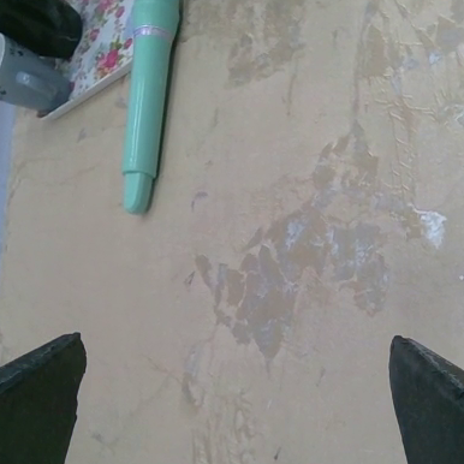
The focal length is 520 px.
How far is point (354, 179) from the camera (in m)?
0.35
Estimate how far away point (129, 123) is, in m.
0.47
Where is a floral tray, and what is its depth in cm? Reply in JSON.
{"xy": [95, 73], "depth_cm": 59.1}
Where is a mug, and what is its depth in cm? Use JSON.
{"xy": [17, 77], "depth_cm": 56.0}
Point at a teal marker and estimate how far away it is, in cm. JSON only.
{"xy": [155, 9], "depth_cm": 48.0}
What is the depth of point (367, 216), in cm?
33.5
